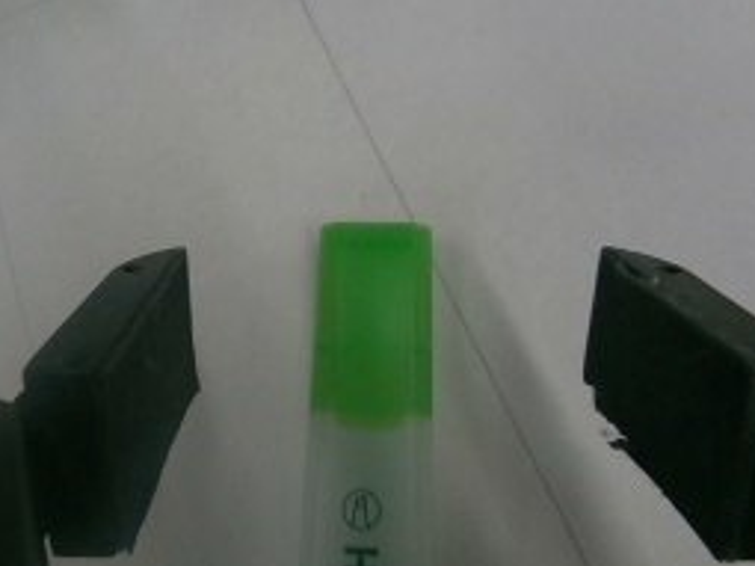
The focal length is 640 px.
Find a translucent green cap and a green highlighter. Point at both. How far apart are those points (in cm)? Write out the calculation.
Translucent green cap: at (371, 363), depth ≈ 12.3 cm
Green highlighter: at (368, 487), depth ≈ 11.6 cm
Gap in the image plane ≈ 2.1 cm
Depth gap = 12.3 - 11.6 = 0.7 cm
Distance = √(gap in the image plane² + depth gap²) = √(2.1² + 0.7²) = 2.2 cm
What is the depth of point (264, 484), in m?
0.132
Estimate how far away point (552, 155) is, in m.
0.147
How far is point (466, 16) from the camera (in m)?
0.162
